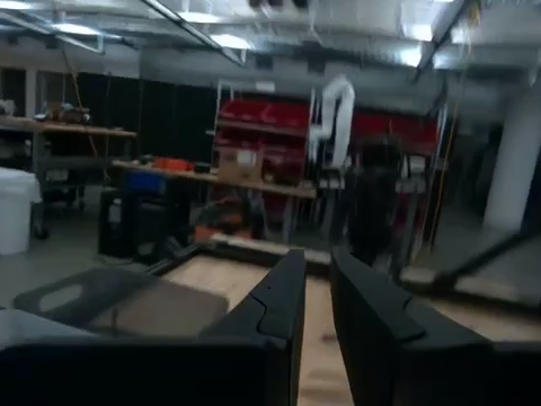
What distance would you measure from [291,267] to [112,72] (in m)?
5.38

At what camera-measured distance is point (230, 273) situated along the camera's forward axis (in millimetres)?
745

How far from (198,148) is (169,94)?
0.75 metres

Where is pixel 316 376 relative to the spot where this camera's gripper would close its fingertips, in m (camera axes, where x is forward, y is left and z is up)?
(0.329, -0.040, -0.190)

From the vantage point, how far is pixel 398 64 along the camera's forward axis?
4.24 metres

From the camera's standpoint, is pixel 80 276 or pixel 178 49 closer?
pixel 80 276

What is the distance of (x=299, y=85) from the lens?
456.0 centimetres

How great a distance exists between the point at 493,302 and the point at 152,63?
4.92 m

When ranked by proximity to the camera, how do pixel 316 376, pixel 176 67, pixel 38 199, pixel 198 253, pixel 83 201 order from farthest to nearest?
pixel 176 67 > pixel 83 201 > pixel 38 199 > pixel 198 253 > pixel 316 376

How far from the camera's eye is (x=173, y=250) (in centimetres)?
76.5

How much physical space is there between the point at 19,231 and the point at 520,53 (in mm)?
5208

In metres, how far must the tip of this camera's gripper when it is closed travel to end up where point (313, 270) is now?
0.70

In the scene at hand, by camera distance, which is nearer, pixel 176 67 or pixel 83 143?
pixel 83 143

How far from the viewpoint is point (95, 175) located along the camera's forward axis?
395.1cm

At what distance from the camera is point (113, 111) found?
465.5cm

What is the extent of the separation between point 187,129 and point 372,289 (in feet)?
15.58

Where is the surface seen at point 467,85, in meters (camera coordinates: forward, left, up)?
(4.048, -2.242, 1.343)

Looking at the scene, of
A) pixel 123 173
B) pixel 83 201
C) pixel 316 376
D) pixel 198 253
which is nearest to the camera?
pixel 316 376

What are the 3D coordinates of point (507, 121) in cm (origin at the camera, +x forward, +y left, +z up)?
(396.9, -267.2, 92.1)

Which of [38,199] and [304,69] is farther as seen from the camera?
[304,69]

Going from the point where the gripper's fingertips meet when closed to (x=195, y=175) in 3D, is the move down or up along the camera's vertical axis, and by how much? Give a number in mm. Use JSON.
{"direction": "up", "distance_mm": 254}

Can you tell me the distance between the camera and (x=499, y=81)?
395.6 cm

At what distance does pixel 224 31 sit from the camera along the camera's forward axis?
4.58m

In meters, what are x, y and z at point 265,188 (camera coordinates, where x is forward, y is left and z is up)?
(2.962, 0.038, 0.112)

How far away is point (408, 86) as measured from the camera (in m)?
4.23

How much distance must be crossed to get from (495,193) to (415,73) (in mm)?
1670

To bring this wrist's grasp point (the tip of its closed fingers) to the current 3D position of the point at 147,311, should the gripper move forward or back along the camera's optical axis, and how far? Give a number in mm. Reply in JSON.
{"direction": "forward", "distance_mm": 373}
